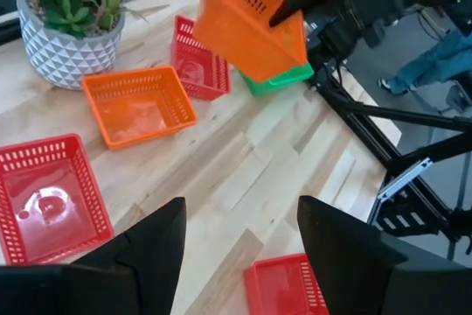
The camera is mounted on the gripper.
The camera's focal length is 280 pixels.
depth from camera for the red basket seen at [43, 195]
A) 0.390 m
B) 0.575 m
A) 0.390 m
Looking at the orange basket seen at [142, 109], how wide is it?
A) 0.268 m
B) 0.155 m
B) 0.155 m
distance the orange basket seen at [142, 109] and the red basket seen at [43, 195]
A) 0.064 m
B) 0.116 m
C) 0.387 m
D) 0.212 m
D) 0.212 m
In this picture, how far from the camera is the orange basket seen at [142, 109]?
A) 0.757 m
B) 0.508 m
B) 0.508 m
